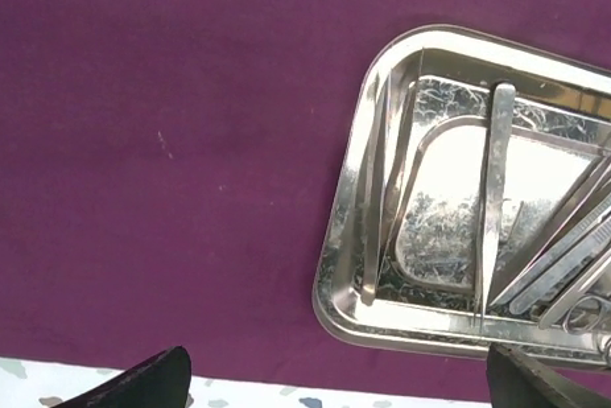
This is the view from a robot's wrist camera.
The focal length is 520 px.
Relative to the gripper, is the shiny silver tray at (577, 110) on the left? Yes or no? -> No.
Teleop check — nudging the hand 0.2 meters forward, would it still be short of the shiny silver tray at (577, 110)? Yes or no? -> No.
